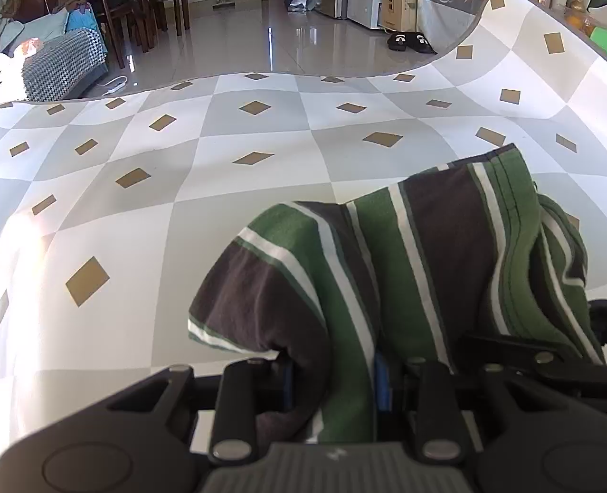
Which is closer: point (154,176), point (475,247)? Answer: The nearer one is point (475,247).
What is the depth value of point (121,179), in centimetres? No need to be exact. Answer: 45 cm.
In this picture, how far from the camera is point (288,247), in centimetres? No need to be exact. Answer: Depth: 15 cm.
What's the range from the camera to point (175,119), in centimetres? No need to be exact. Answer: Approximately 58 cm.
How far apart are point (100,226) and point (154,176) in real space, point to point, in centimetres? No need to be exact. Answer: Around 12 cm.
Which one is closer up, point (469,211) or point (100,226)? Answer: Point (469,211).
